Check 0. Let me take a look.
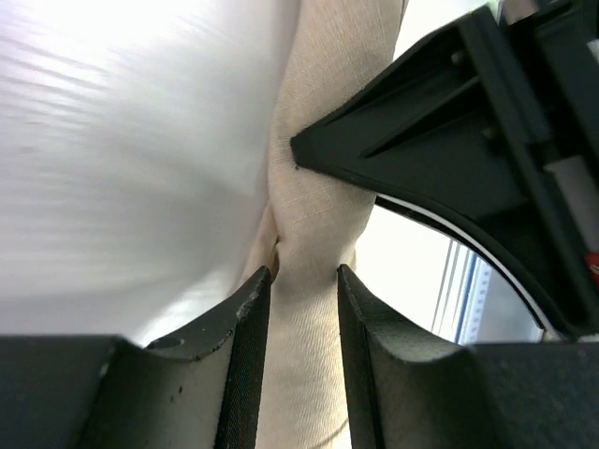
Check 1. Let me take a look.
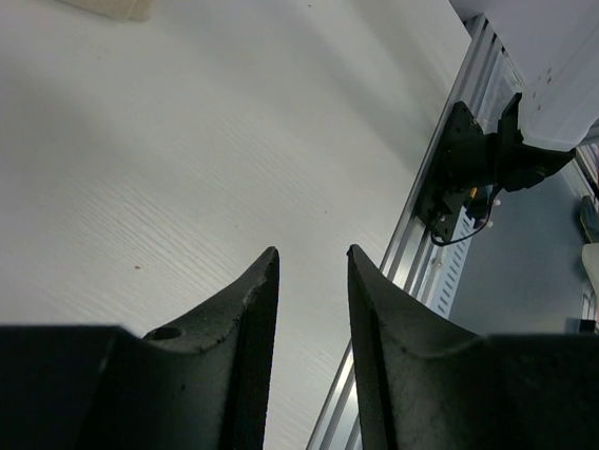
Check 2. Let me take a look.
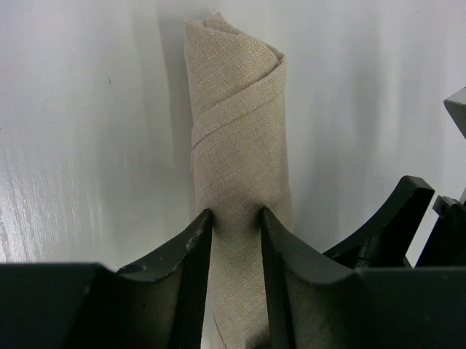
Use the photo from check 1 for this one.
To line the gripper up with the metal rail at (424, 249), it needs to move 13 centimetres to the right.
